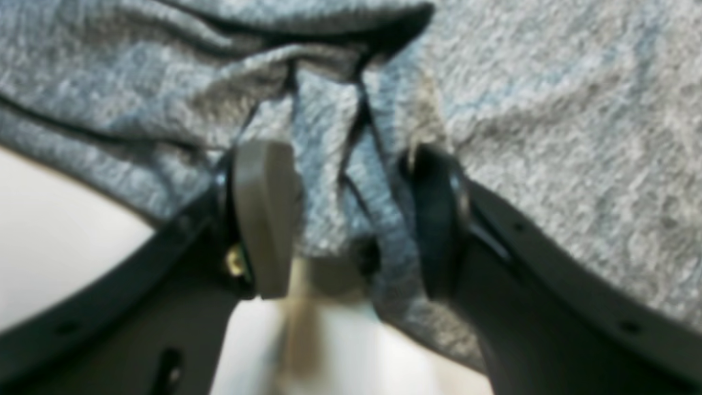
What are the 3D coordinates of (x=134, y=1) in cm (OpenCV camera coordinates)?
(-6.9, -6.2, 11.8)

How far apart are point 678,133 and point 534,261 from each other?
0.434ft

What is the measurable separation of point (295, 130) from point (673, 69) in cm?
15.6

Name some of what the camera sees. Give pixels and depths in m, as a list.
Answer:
- shirt (597, 122): 0.146 m

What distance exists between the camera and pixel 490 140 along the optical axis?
5.61 inches

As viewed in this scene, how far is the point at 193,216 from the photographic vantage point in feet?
0.27

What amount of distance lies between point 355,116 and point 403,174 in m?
0.03

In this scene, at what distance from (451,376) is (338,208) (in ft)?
0.24

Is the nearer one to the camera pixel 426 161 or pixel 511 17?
pixel 426 161

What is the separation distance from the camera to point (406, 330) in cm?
13.2

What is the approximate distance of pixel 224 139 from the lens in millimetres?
128

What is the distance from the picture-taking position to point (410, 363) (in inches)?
5.22

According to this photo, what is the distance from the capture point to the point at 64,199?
13.2 cm

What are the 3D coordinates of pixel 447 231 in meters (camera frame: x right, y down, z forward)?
(0.022, 0.008, 0.086)

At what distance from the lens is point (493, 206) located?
84mm

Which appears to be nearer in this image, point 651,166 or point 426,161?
point 426,161

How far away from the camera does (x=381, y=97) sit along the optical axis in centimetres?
12.2
